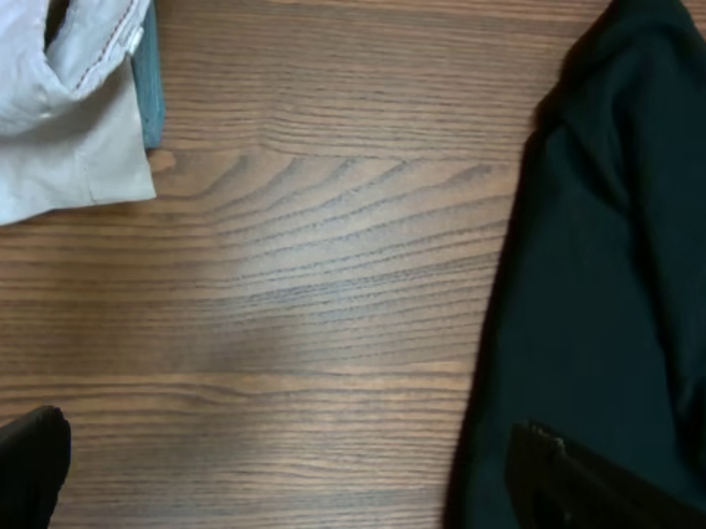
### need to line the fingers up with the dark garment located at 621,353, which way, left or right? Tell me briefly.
Right, as far as I can tell.

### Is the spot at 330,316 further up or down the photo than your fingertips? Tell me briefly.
The spot at 330,316 is further up in the photo.

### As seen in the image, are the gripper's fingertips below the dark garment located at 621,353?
Yes.

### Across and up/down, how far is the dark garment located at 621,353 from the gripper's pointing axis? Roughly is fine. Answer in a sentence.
Move the gripper 202 mm to the right and 103 mm down.

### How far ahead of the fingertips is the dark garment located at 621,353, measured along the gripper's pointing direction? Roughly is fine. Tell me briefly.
166 mm along the approach axis.

